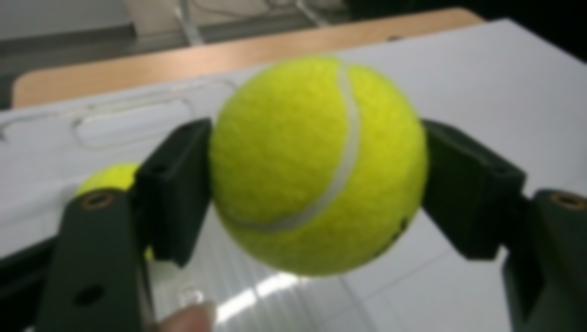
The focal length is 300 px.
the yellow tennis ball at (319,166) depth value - 77 mm
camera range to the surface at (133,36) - 1586 mm
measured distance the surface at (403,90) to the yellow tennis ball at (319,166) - 362 mm
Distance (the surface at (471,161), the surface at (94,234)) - 92 mm
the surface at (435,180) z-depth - 96 mm
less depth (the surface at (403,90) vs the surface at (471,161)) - the surface at (471,161)
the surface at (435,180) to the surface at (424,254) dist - 181 mm
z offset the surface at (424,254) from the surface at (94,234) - 188 mm
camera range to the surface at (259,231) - 86 mm
